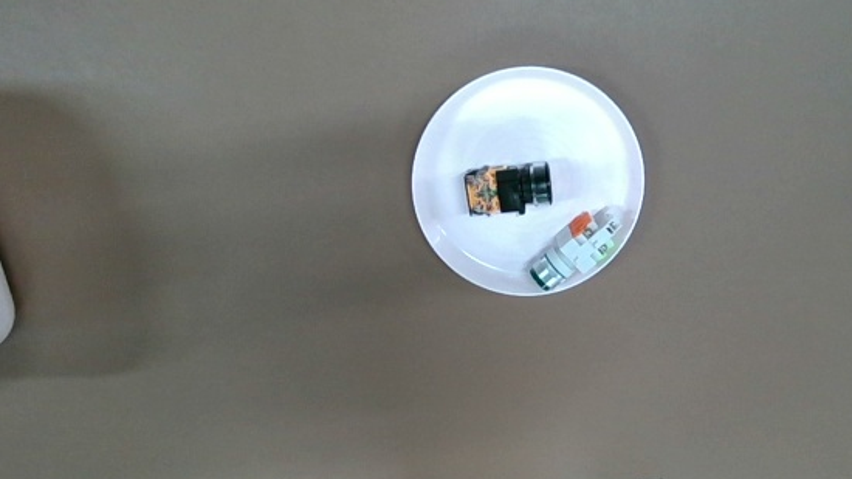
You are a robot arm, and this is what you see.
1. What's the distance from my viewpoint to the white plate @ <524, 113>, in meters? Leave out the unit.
0.471
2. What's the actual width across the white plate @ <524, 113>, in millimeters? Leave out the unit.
185
